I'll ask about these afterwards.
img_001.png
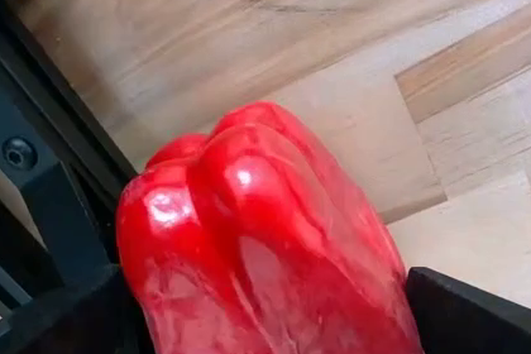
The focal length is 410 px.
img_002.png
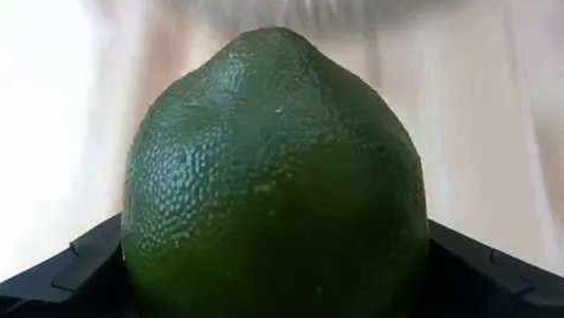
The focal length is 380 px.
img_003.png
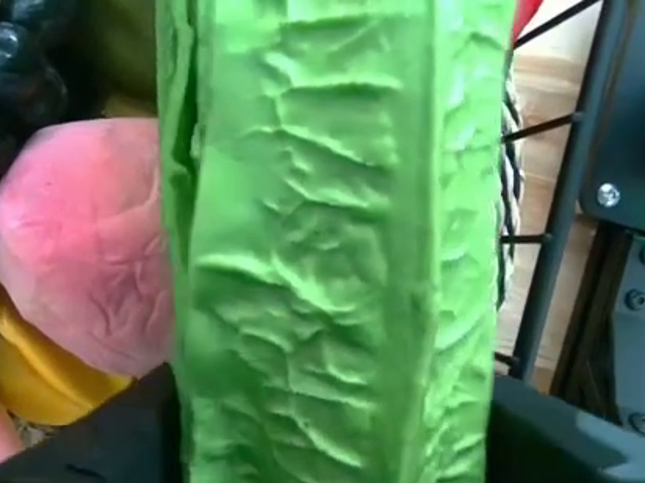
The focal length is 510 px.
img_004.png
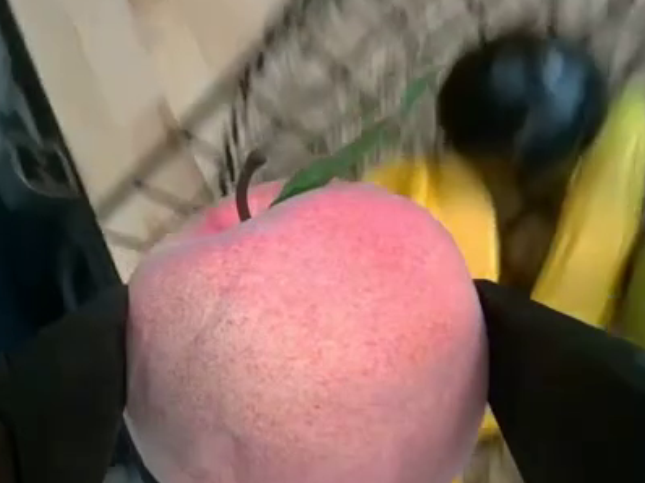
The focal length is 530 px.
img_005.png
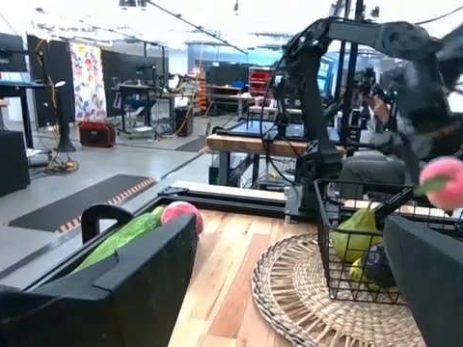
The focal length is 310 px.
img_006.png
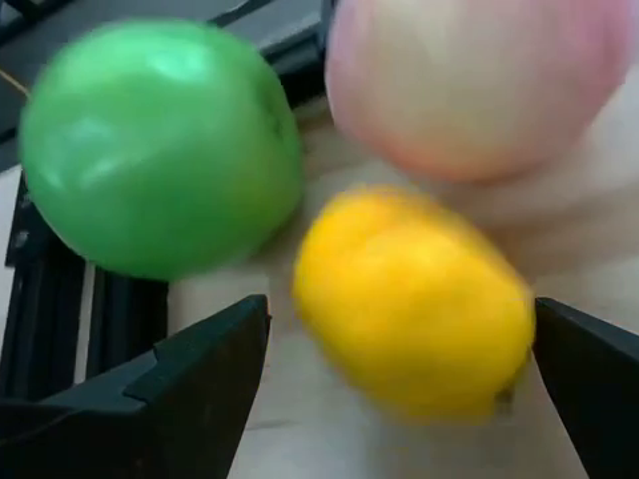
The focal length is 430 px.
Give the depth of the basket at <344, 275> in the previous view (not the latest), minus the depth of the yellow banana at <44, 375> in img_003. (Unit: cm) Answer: 34.6 cm
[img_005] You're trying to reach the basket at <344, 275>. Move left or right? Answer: right
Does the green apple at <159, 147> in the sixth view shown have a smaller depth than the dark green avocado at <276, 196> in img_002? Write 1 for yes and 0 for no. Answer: 0
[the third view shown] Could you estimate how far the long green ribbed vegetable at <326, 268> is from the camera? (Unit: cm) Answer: about 6.5 cm
